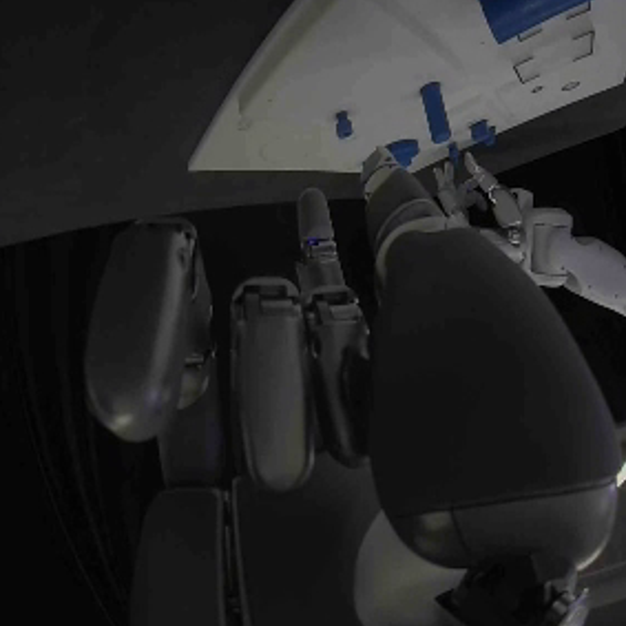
shallower of point (x=587, y=133) and point (x=505, y=85) ... Point (x=505, y=85)
point (x=538, y=65) z distance from camera ... 148 millimetres
camera-nearest of point (x=525, y=9) and point (x=169, y=56) ... Point (x=525, y=9)
point (x=505, y=85) ↔ point (x=169, y=56) distance ... 290 millimetres
dist point (x=600, y=129) to point (x=587, y=133) ... 35 millimetres
point (x=600, y=129) depth from viewpoint ... 393 millimetres
range to point (x=297, y=56) ... 137 millimetres
